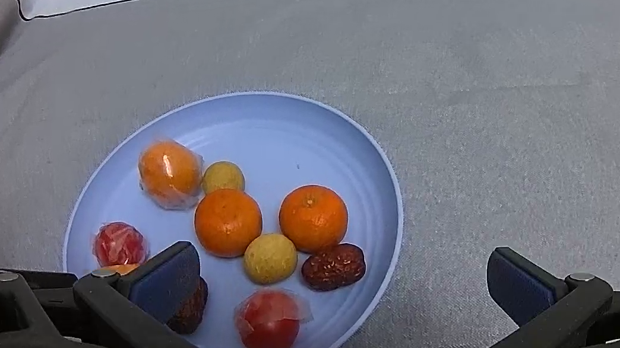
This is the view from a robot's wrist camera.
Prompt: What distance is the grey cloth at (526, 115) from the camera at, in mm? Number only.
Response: 300

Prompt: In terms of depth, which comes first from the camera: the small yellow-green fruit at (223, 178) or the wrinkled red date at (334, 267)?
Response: wrinkled red date

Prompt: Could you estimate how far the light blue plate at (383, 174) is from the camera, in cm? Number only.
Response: 25.1

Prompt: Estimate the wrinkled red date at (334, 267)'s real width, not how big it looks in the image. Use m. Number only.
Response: 0.021

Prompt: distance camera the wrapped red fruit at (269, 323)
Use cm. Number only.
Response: 19.5

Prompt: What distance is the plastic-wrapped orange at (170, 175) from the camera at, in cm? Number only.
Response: 25.5

